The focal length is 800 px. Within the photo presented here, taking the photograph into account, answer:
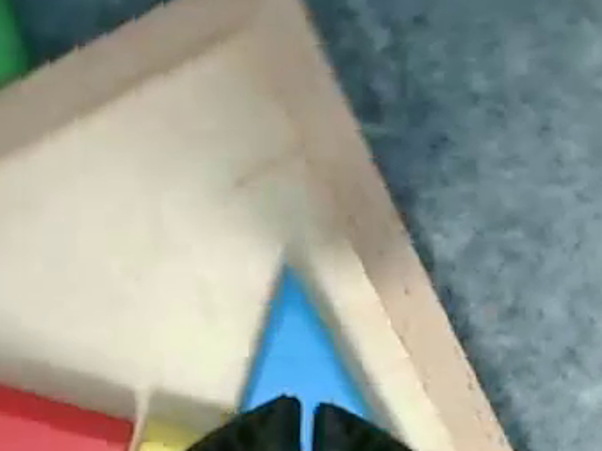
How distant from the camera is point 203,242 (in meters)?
0.145

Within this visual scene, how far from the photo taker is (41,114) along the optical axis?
0.135 m

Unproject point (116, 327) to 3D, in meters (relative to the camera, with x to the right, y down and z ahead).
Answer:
(-0.034, 0.019, 0.148)

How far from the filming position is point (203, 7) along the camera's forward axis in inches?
5.23

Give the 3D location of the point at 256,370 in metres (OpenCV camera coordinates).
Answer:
(-0.008, 0.027, 0.150)

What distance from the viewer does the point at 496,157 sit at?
0.484 ft

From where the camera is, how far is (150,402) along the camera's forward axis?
0.493 feet

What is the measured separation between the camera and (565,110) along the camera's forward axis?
0.146 metres

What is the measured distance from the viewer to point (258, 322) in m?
0.148

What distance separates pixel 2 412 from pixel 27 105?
5.4 centimetres

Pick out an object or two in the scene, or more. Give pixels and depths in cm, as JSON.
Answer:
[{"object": "small light-blue triangle", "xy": [295, 352], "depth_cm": 14.9}]

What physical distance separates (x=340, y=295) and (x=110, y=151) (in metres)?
0.048

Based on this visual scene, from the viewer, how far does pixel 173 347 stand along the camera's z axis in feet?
0.488
